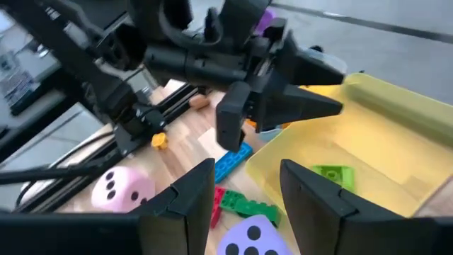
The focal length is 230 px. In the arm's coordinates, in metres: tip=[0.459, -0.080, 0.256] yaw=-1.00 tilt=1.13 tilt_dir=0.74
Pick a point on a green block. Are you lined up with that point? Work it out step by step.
Green block: at (231, 195)
Spot straight below the gripper: below the picture
Error right in the picture ≈ -0.095 m
Error up in the picture ≈ 0.115 m
Picture right, in the arm's axes = (cos(yaw), sin(yaw)) = (cos(-1.00), sin(-1.00)) = (0.540, -0.841)
Picture up, in the arm's axes = (-sin(yaw), cos(yaw)) = (0.841, 0.540)
Move = error right × picture right + error up × picture up = -0.095 × (0.540, -0.841) + 0.115 × (0.841, 0.540) = (0.045, 0.142) m
Goal = tip + move = (0.459, -0.080) + (0.045, 0.142) = (0.504, 0.062) m
Length of the move = √(0.045² + 0.142²) = 0.149 m
Lined up (within 0.02 m)? 0.149 ≥ 0.02, so no
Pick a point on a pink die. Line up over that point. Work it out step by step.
Pink die: at (124, 188)
Spot straight below the gripper: below the picture
Error right in the picture ≈ -0.269 m
Error up in the picture ≈ 0.130 m
Picture right, in the arm's axes = (cos(yaw), sin(yaw)) = (cos(-1.00), sin(-1.00)) = (0.540, -0.841)
Picture up, in the arm's axes = (-sin(yaw), cos(yaw)) = (0.841, 0.540)
Move = error right × picture right + error up × picture up = -0.269 × (0.540, -0.841) + 0.130 × (0.841, 0.540) = (-0.036, 0.296) m
Goal = tip + move = (0.459, -0.080) + (-0.036, 0.296) = (0.423, 0.216) m
Length of the move = √((-0.036)² + 0.296²) = 0.298 m
Lined up before moving (within 0.02 m)? 0.298 ≥ 0.02, so no
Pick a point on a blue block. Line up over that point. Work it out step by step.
Blue block: at (231, 159)
Spot straight below the gripper: below the picture
Error right in the picture ≈ -0.095 m
Error up in the picture ≈ 0.188 m
Picture right, in the arm's axes = (cos(yaw), sin(yaw)) = (cos(-1.00), sin(-1.00)) = (0.540, -0.841)
Picture up, in the arm's axes = (-sin(yaw), cos(yaw)) = (0.841, 0.540)
Move = error right × picture right + error up × picture up = -0.095 × (0.540, -0.841) + 0.188 × (0.841, 0.540) = (0.107, 0.181) m
Goal = tip + move = (0.459, -0.080) + (0.107, 0.181) = (0.566, 0.101) m
Length of the move = √(0.107² + 0.181²) = 0.210 m
Lined up before moving (within 0.02 m)? 0.210 ≥ 0.02, so no
